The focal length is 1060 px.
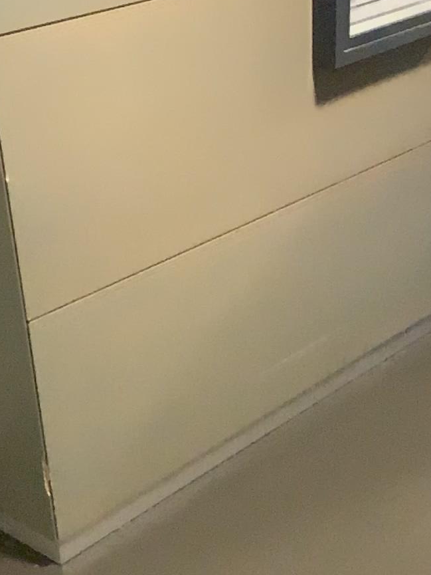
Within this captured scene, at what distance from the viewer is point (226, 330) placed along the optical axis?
2351mm

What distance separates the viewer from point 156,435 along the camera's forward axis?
2285 millimetres

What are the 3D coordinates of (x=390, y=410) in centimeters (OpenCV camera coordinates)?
(44, 31, 265)

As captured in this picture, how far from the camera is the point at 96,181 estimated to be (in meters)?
1.95

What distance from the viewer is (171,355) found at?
2.24 m

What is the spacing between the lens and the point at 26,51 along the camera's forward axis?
69.1 inches

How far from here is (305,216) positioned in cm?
243

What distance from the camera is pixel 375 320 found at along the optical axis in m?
2.78

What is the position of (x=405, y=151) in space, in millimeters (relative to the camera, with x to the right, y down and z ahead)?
(469, -336, 2653)

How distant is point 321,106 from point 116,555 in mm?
1062

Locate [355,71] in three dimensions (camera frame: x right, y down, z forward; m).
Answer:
(0.31, -0.48, 2.37)

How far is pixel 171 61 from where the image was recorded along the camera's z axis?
2007 mm

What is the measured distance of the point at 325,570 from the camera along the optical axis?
2138 mm
